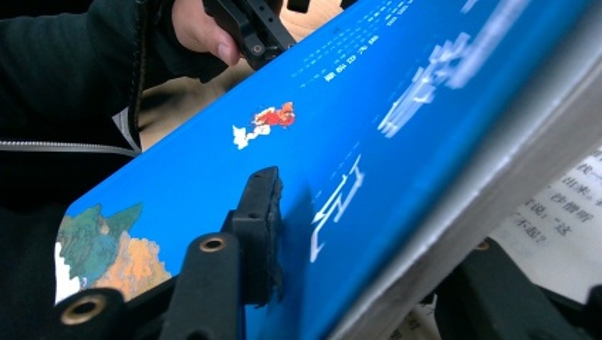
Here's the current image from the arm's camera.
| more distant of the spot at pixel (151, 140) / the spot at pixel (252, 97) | the spot at pixel (151, 140) |
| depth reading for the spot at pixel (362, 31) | 162 mm |
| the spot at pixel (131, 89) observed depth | 335 mm |
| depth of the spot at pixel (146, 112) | 396 mm |
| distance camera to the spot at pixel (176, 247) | 134 mm |
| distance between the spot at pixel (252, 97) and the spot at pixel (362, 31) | 70 mm |
